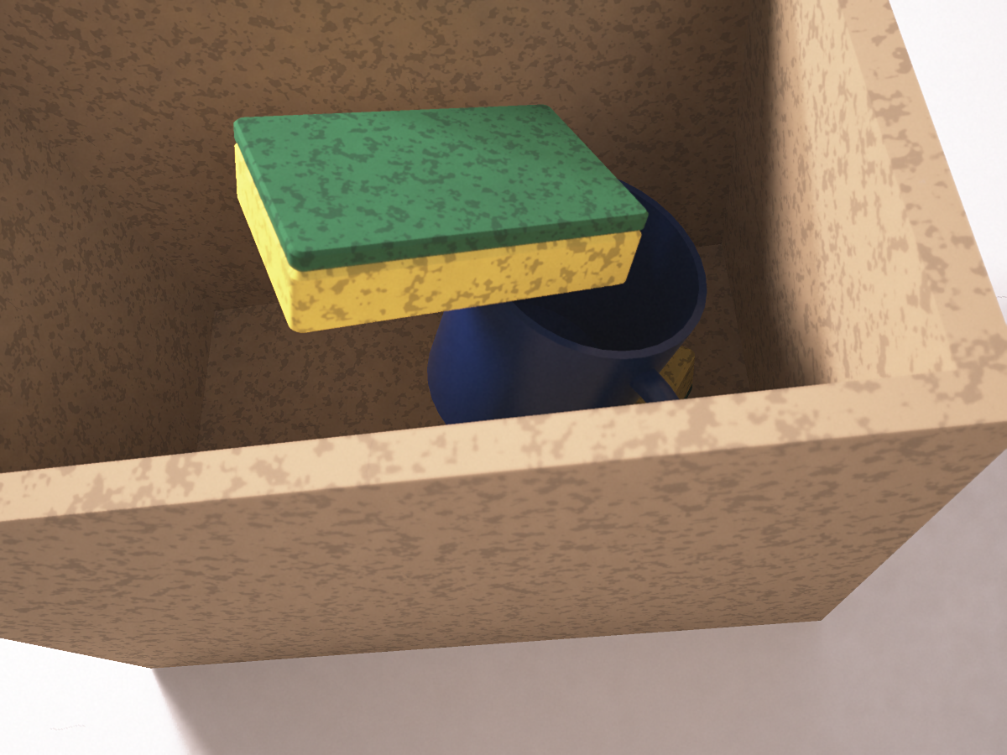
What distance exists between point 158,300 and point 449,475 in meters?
0.30

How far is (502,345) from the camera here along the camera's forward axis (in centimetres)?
26.9

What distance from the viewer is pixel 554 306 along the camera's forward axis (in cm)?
36.2

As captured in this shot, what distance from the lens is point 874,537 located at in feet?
0.71

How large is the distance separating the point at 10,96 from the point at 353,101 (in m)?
0.13

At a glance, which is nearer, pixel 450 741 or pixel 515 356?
pixel 515 356

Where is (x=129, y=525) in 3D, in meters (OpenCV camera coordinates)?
(-0.081, 0.032, 0.178)

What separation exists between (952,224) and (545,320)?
0.21 m

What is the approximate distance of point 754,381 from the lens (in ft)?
1.21

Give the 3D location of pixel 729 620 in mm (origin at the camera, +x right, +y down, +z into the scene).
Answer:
(91, 98, 329)

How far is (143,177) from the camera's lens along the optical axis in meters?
0.36

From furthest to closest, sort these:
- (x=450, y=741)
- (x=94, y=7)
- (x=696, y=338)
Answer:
(x=696, y=338) > (x=450, y=741) > (x=94, y=7)

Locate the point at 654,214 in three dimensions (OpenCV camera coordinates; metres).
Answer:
(0.056, -0.060, 0.302)

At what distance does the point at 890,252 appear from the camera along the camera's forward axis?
17.8cm

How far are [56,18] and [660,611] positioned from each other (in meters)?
0.30

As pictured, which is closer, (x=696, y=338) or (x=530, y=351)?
(x=530, y=351)

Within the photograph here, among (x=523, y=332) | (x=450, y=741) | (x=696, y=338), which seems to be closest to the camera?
(x=523, y=332)

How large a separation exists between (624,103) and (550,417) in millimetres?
211

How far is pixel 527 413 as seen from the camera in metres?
0.29

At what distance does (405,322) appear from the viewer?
43.4 centimetres

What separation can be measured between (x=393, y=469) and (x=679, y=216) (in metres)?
0.28

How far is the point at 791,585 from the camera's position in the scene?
270 mm
